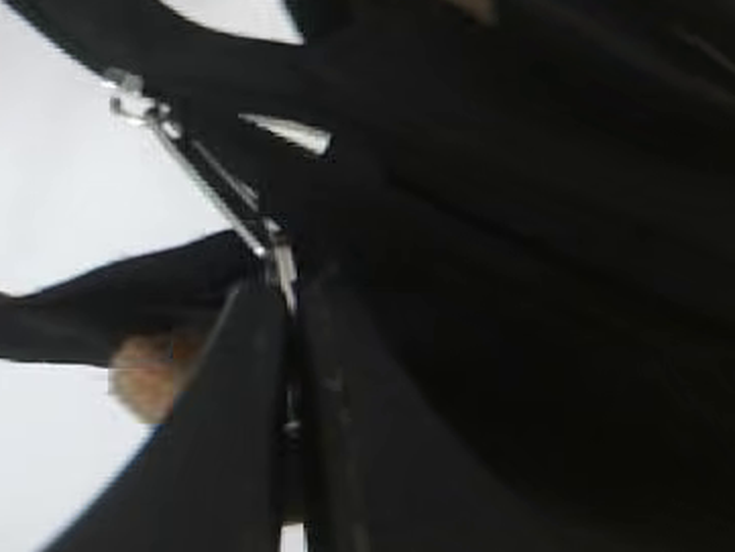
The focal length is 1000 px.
Prompt: Give me the range from the camera to pixel (267, 412). Measure in cm. Just the number.
Response: 9

Prompt: Pixel (408, 426) is how far from the camera? Measure in cm. Just the number.
Response: 9

Prompt: is pixel (115, 510) nearer to camera compared to pixel (86, 375)
Response: Yes

